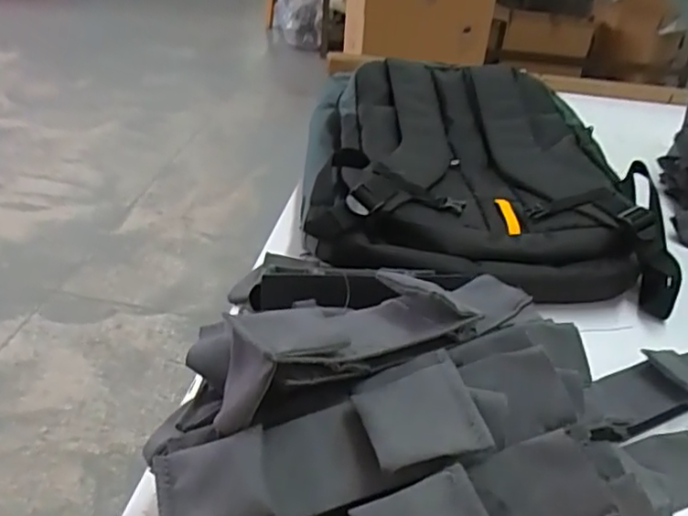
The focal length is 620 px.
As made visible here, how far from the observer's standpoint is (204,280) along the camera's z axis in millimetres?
2022

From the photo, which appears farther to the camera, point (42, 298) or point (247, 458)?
point (42, 298)

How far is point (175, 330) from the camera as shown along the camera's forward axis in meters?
1.779

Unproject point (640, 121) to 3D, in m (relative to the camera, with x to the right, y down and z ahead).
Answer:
(0.506, -0.234, 1.091)

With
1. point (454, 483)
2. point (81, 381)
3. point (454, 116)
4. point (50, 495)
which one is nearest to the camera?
point (454, 483)

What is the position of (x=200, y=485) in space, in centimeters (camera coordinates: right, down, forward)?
(-6.3, 10.1, 27.2)

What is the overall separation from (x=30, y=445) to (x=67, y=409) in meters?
0.124

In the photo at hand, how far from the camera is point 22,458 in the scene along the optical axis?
136.8cm

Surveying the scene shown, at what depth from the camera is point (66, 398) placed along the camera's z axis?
5.061ft

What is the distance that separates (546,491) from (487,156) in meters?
0.558

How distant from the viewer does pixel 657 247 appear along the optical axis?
1.975 ft

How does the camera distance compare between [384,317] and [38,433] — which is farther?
[38,433]

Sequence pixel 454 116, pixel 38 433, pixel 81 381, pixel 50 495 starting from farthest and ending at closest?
pixel 81 381 > pixel 38 433 > pixel 50 495 > pixel 454 116

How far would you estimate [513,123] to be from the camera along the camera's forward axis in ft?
2.640

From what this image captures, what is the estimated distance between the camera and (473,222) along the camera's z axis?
615mm

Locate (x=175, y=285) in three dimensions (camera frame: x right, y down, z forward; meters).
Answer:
(-0.552, 0.091, 2.011)

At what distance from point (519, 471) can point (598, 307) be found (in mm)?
382

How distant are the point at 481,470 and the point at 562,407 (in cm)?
5.5

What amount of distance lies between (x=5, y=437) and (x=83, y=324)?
17.97 inches

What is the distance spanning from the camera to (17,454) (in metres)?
1.375

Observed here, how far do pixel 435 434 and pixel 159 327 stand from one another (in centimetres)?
165.1

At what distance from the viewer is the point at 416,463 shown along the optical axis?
0.870ft

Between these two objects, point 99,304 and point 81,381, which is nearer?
point 81,381
